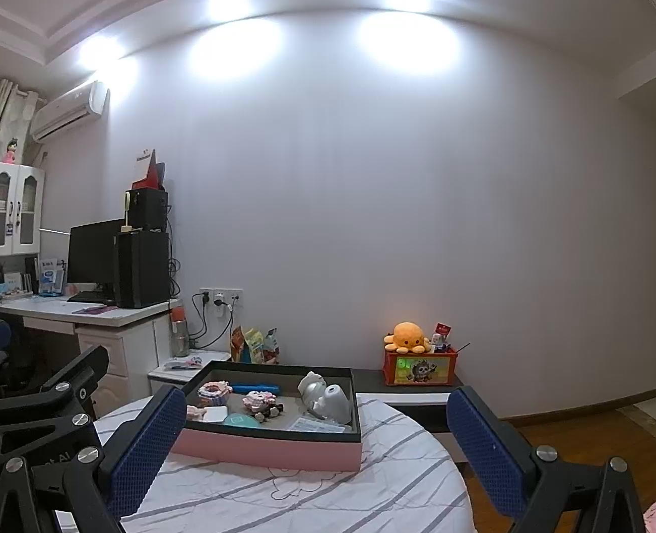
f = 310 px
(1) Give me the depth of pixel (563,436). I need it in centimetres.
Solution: 125.6
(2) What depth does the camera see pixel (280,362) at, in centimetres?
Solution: 154.6
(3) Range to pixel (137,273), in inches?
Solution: 49.5
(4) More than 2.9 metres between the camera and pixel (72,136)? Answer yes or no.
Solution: no
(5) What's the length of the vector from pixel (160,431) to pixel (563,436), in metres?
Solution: 2.112
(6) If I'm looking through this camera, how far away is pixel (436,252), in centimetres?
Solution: 149.2
